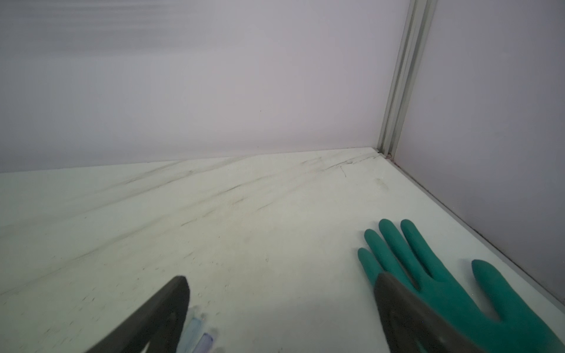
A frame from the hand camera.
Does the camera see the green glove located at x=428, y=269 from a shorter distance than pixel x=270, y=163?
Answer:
Yes.
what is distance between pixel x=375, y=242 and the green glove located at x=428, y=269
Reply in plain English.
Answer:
That's roughly 2.0 inches.
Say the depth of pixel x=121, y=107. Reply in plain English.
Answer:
Maybe 15.7 inches.
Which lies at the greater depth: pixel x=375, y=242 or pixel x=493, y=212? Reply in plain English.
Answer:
My answer is pixel x=493, y=212.
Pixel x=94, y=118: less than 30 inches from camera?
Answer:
Yes.
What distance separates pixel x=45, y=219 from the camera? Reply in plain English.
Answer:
Depth: 11.1 inches.
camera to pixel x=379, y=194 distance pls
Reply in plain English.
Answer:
The depth is 12.5 inches.
